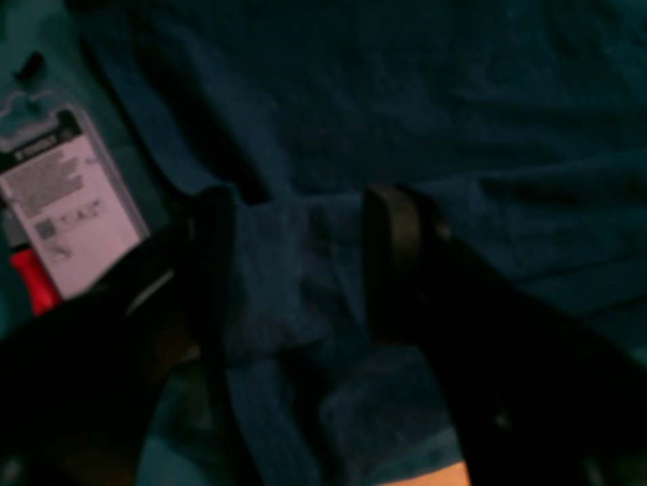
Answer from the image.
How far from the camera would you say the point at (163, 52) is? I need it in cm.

That's 17.3 centimetres.

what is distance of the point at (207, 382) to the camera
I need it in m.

About 0.182 metres.

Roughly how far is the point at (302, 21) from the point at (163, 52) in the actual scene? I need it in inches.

Approximately 2.7 inches.

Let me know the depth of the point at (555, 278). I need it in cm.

About 18.4 centimetres.

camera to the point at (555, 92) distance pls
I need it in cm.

18.1 centimetres from the camera.

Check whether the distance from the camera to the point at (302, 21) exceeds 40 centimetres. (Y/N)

N.

